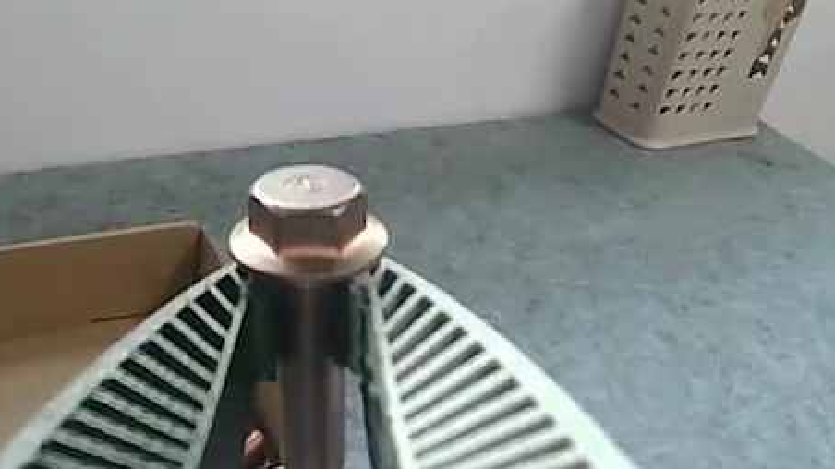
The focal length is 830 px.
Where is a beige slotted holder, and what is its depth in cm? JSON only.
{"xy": [699, 26], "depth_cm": 60.7}
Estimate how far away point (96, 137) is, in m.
0.522
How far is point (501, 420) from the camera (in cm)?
9.4
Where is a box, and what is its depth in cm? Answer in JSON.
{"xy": [24, 264], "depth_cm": 36.5}
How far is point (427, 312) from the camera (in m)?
0.109
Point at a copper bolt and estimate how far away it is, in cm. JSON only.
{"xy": [309, 231], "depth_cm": 11.3}
